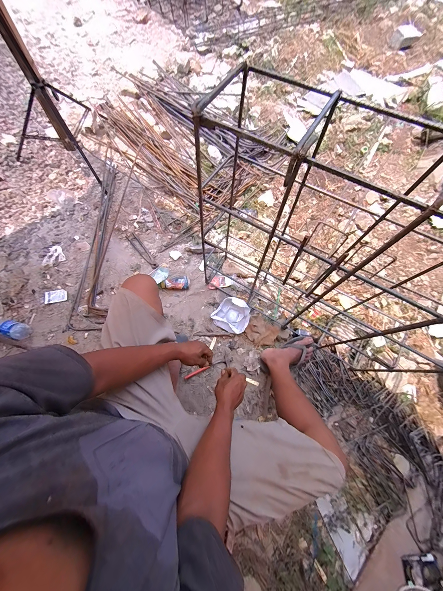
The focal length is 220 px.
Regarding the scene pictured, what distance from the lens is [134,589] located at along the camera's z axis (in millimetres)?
183

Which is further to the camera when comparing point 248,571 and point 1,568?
point 248,571

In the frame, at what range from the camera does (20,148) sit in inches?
47.42

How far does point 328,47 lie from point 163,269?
2.135m

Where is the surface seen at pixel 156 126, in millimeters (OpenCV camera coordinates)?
(-418, -1090, 1396)

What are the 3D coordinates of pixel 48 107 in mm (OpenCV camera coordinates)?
(-847, -919, 1056)

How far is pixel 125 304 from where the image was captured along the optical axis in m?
0.567

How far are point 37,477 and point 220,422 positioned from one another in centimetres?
37.5

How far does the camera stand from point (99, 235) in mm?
1122

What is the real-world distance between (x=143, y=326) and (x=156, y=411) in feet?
0.691

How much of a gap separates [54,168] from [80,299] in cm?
84.5

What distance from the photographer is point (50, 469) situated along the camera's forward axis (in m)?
0.218

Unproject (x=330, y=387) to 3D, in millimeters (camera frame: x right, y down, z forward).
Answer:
(465, 392, 918)

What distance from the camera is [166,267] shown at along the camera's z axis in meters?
1.066

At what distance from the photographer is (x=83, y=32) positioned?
166.3 cm

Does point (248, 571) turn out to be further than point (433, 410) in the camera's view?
No

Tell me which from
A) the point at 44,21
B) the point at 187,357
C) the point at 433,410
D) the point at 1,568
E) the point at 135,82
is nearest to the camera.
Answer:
the point at 1,568

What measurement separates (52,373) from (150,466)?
0.217m

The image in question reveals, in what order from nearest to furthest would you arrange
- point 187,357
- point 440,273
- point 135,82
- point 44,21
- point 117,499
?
1. point 117,499
2. point 187,357
3. point 440,273
4. point 135,82
5. point 44,21

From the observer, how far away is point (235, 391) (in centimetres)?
60.5

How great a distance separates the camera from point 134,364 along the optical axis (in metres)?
0.480

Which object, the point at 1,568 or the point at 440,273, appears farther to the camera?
the point at 440,273

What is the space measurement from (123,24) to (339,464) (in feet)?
10.030
